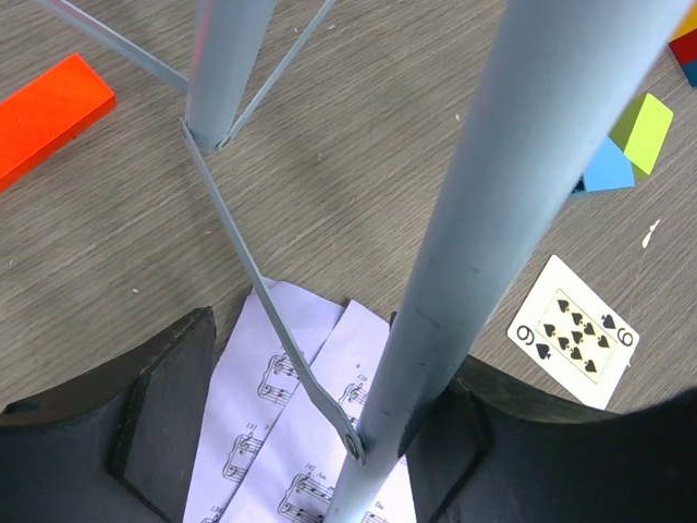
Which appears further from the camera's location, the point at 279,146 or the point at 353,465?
the point at 279,146

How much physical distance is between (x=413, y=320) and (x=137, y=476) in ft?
0.182

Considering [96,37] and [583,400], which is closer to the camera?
[96,37]

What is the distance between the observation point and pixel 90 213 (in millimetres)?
210

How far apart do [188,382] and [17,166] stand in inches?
5.75

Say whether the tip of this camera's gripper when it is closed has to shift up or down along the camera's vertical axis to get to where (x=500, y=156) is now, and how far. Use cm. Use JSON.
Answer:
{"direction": "up", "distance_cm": 3.1}

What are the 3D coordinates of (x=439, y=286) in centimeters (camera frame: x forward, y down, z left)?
(7.3, 0.4, -1.4)

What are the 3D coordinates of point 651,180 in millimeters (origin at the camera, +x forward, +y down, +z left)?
(347, -57, -211)

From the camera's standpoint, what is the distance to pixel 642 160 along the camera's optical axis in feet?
1.013

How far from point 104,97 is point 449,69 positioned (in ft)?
0.649

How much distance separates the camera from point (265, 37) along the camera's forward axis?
0.250m

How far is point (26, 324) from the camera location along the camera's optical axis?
196 millimetres

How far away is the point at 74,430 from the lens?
2.28 inches

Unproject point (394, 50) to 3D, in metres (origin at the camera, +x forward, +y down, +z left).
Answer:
(0.279, -0.124, -0.027)

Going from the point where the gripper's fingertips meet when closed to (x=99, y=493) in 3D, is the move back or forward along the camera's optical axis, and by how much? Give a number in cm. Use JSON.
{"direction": "back", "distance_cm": 8.3}

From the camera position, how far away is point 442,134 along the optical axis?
0.286 metres

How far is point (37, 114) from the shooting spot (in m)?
0.194

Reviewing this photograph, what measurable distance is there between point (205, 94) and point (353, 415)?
0.567 feet

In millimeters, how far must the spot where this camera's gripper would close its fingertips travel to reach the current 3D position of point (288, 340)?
91

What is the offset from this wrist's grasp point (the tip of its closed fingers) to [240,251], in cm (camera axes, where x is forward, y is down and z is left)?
(8.3, -2.4, 3.8)

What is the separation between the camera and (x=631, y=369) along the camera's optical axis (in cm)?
32.4

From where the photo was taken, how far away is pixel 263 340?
0.763 ft

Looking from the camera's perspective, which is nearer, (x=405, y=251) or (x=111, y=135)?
(x=111, y=135)

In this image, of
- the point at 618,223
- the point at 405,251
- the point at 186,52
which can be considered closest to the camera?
the point at 186,52

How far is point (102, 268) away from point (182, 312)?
0.042 metres

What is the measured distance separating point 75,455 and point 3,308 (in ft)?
0.586

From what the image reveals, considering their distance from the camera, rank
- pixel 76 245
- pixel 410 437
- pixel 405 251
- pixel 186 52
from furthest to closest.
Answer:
pixel 405 251
pixel 186 52
pixel 76 245
pixel 410 437
